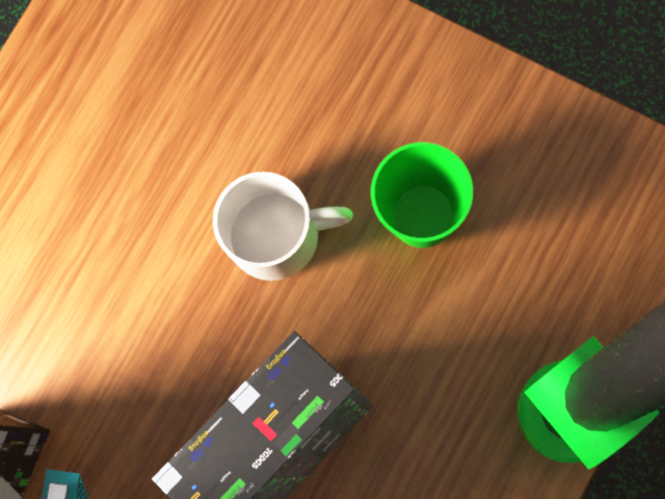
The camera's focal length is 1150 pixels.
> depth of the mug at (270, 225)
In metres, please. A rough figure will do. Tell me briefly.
Close to 1.09 m.
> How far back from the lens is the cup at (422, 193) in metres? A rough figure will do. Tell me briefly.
1.08 m or so.
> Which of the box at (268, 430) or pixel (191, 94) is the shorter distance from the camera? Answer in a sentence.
The box at (268, 430) is nearer the lens.
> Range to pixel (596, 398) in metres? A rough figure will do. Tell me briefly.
Depth: 0.76 m.
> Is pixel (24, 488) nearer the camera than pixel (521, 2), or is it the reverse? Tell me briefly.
Closer: pixel (24, 488)
